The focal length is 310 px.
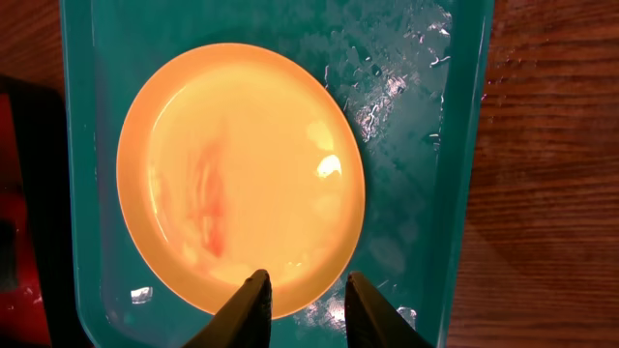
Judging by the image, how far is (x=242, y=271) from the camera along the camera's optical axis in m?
0.231

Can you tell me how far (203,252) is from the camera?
9.43 inches

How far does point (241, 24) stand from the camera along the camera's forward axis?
0.212m

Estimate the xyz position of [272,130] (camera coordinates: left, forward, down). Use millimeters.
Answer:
(23, 208, -28)

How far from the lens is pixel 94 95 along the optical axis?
0.260 metres

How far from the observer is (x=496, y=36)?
17.0 cm

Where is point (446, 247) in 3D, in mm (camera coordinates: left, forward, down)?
(-83, 185, 45)

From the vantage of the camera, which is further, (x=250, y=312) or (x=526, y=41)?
(x=526, y=41)

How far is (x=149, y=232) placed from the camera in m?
0.243

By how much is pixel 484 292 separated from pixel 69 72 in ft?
1.107

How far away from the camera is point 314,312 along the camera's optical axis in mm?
221

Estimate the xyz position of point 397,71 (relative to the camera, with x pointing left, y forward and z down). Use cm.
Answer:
(-5.4, 18.6, -6.0)

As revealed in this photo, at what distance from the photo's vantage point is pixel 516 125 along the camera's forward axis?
0.172m

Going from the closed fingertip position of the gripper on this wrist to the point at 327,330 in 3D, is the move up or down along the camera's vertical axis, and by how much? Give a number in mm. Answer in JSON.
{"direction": "down", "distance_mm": 76}

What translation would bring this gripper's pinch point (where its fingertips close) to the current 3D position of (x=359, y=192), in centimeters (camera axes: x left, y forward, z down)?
(-3.3, 10.0, -2.2)

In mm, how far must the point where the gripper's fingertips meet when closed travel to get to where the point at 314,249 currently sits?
118

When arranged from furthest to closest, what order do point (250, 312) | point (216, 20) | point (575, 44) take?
point (216, 20) > point (575, 44) > point (250, 312)

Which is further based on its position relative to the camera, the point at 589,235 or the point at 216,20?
the point at 216,20

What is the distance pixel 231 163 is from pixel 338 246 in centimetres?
9.3

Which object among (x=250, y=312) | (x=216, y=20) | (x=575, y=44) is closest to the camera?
(x=250, y=312)

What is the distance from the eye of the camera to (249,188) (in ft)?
0.722

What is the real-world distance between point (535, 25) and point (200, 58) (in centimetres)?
20.0

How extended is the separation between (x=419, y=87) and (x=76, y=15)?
10.38 inches

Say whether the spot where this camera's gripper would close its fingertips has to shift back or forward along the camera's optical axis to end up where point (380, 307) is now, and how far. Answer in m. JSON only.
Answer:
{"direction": "back", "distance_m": 0.026}

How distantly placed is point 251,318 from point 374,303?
0.028 meters

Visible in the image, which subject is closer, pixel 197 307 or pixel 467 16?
pixel 467 16

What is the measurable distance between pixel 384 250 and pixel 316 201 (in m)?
0.054
